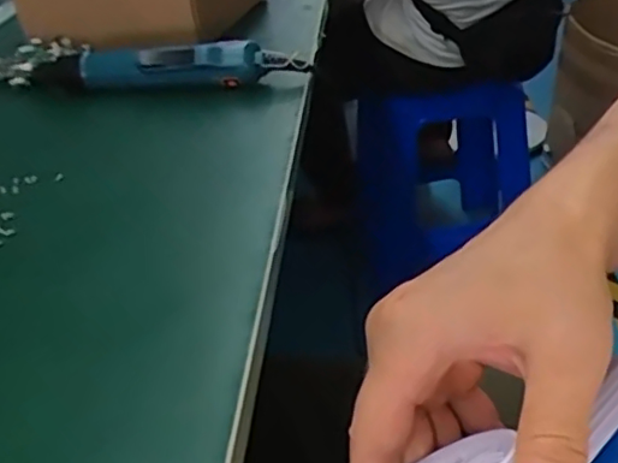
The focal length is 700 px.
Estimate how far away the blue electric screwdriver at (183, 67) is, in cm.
57.3
